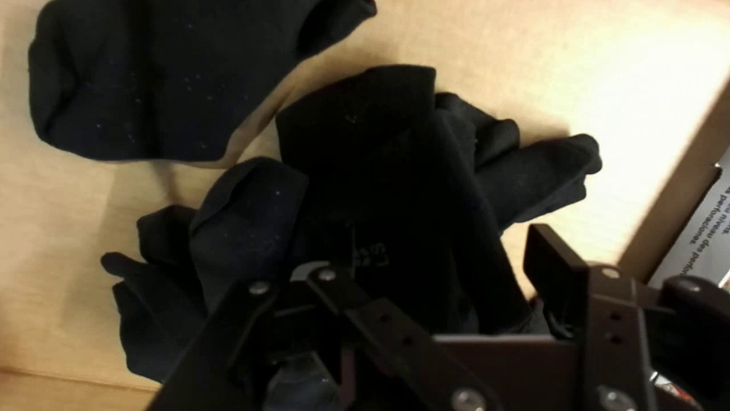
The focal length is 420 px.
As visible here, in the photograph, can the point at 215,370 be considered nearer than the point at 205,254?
Yes

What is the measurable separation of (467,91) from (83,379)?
0.276 m

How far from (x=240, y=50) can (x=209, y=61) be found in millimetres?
15

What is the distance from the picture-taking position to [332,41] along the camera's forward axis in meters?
0.178

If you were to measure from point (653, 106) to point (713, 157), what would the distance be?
52mm

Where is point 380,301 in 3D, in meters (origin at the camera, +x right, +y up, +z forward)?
(0.003, -0.023, 0.101)

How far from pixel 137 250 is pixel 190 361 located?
162 millimetres

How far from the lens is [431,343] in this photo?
86 mm

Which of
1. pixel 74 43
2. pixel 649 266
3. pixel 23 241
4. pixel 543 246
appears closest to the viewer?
pixel 543 246

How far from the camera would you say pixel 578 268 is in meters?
0.129

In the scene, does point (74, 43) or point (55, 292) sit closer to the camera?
point (74, 43)

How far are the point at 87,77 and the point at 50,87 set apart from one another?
1.5 cm

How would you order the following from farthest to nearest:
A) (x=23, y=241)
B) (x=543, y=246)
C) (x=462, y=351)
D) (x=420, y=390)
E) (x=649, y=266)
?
(x=649, y=266) > (x=23, y=241) > (x=543, y=246) > (x=462, y=351) > (x=420, y=390)

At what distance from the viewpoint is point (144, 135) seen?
0.195 m

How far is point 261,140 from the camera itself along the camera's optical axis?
20.7cm

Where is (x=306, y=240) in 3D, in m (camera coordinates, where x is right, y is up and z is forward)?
(-0.025, -0.014, 0.169)

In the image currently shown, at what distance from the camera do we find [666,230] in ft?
0.814

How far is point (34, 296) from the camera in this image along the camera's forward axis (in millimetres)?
229

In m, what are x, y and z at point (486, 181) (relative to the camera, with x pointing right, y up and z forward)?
(0.054, 0.011, 0.190)

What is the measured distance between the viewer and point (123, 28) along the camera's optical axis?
0.174m

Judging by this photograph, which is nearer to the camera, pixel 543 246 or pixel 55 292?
pixel 543 246

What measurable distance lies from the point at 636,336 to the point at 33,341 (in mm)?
295

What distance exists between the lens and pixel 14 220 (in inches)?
8.38
